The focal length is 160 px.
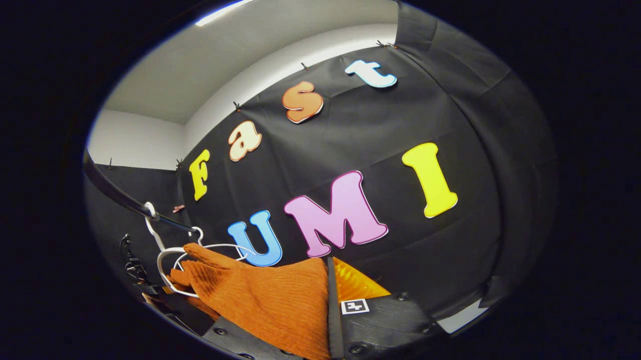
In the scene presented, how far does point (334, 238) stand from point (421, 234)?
13.13 inches

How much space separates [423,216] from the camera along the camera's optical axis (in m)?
0.484

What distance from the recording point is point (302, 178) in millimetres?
650

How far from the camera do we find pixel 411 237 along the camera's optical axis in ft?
1.606

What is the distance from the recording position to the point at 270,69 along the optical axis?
1187 millimetres

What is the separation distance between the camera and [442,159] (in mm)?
478

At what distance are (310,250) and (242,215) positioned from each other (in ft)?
1.300

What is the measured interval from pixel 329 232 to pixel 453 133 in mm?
696

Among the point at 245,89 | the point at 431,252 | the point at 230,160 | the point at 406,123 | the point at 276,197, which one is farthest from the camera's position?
the point at 245,89

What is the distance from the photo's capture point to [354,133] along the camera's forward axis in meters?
0.611

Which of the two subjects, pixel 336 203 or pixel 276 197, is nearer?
pixel 336 203

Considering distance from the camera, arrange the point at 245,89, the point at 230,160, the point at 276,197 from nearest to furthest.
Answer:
the point at 276,197
the point at 230,160
the point at 245,89

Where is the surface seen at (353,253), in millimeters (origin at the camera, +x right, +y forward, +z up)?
(120, 552, -302)

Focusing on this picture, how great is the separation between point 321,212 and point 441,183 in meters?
0.480

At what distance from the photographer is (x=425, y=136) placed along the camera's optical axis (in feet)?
1.664

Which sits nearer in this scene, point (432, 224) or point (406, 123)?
point (432, 224)

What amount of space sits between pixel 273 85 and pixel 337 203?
89.0 cm

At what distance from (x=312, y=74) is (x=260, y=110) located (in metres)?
0.391

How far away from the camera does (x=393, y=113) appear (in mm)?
564

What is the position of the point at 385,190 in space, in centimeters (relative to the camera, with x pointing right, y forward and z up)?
(22.5, 53.7, -2.7)

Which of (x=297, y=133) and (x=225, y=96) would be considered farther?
(x=225, y=96)

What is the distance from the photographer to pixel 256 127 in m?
0.767

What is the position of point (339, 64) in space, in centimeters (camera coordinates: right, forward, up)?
(10.4, 67.6, 78.5)
